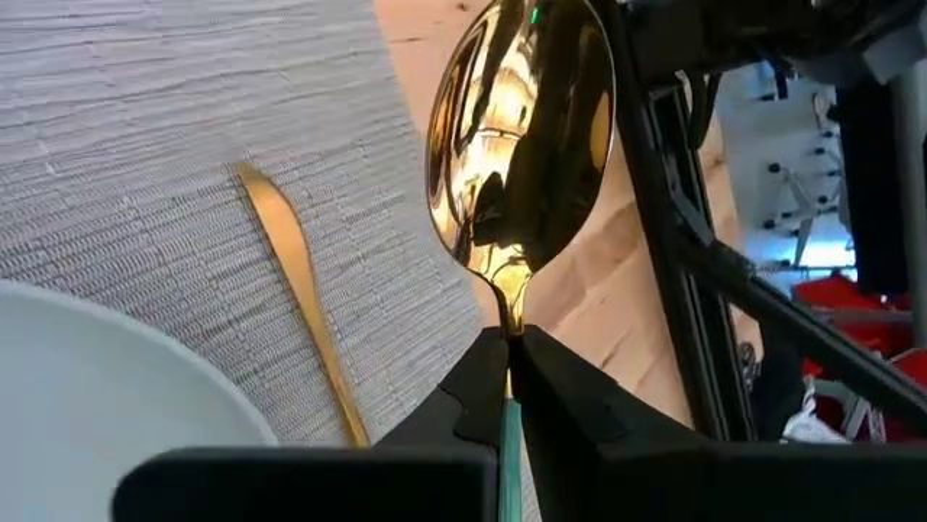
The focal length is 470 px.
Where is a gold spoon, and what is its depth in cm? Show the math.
Position in the image: (519, 129)
Edges: (428, 138), (600, 185)
Span in pixels = √((600 - 428)² + (185 - 138)²) = 178 px
Physical span ≈ 4.0 cm
Depth = focal length · physical span / span in pixels = 470 · 4.0 / 178 = 10.6 cm
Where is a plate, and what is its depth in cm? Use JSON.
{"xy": [113, 398], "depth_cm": 13.0}
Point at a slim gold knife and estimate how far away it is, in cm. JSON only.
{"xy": [275, 210], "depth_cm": 17.1}
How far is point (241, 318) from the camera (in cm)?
16.4
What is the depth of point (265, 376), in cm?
16.9
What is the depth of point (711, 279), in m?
0.336
